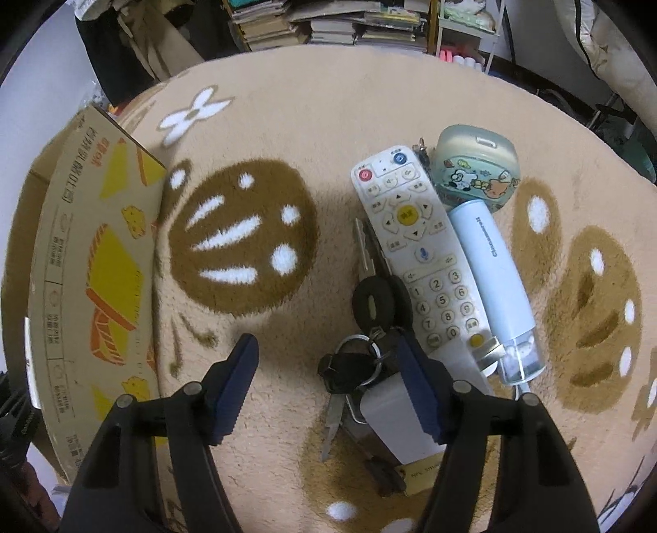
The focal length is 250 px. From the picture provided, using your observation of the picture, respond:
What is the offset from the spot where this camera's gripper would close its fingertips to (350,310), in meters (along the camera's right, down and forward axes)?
(0.012, -0.014, 0.014)

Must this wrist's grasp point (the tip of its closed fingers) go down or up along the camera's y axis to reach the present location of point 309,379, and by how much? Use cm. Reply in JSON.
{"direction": "down", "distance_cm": 2.7}

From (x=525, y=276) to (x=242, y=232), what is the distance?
19.3cm

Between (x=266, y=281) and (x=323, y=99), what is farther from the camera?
(x=323, y=99)

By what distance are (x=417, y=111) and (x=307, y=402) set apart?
22.9cm

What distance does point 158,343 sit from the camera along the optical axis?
0.521 feet

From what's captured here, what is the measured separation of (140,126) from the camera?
24.0 centimetres

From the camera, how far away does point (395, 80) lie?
18.2 centimetres

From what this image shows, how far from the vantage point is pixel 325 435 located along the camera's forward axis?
130 millimetres

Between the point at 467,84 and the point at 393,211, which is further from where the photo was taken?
the point at 467,84

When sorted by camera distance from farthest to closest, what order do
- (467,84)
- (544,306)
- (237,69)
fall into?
1. (237,69)
2. (467,84)
3. (544,306)

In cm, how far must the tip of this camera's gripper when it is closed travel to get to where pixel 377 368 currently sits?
3.0

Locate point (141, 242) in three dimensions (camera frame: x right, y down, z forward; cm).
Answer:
(-14.5, -2.3, 15.6)

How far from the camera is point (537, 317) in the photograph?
4.77 inches

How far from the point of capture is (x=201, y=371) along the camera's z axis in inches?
5.86

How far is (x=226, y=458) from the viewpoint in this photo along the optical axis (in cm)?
13.2

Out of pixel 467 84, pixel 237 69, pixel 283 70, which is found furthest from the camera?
pixel 237 69

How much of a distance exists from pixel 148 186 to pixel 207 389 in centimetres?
18.0

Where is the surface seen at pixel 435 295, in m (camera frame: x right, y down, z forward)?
(0.057, 0.013, 0.126)

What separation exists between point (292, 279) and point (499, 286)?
12.0 cm

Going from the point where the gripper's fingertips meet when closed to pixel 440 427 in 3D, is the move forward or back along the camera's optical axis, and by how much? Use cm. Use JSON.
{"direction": "back", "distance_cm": 7.0}

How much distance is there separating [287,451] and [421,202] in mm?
172

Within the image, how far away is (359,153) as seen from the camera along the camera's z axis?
164 millimetres

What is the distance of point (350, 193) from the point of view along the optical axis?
0.517 ft

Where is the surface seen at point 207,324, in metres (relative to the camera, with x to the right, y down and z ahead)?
(-0.082, 0.036, 0.154)

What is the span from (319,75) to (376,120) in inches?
3.66
